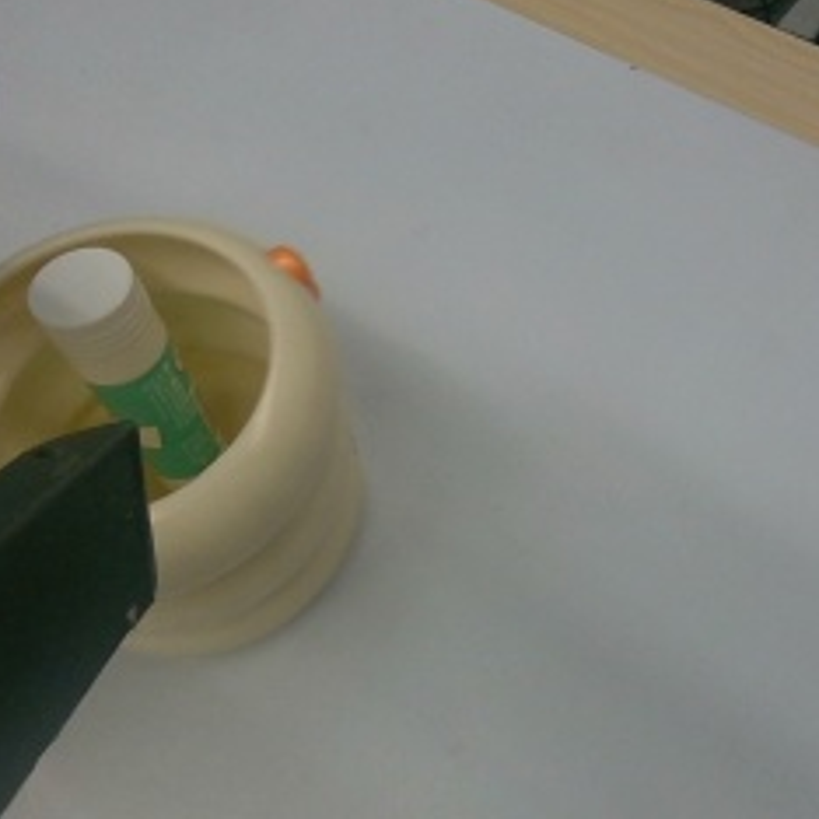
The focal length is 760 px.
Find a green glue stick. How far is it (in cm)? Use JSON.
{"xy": [89, 302], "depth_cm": 17.9}
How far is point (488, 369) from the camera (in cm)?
28.8
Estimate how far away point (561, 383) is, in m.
0.286
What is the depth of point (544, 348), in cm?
29.3
